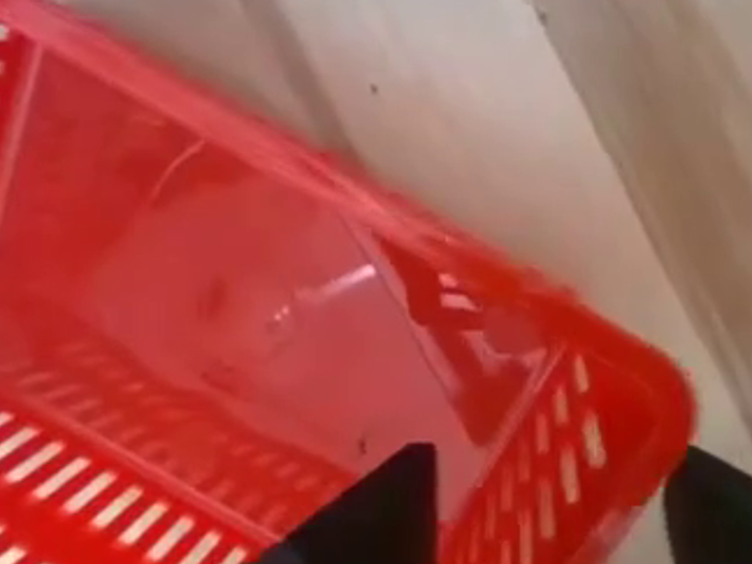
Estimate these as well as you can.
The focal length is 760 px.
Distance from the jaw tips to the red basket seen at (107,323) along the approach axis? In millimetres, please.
59

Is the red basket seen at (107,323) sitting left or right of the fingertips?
left

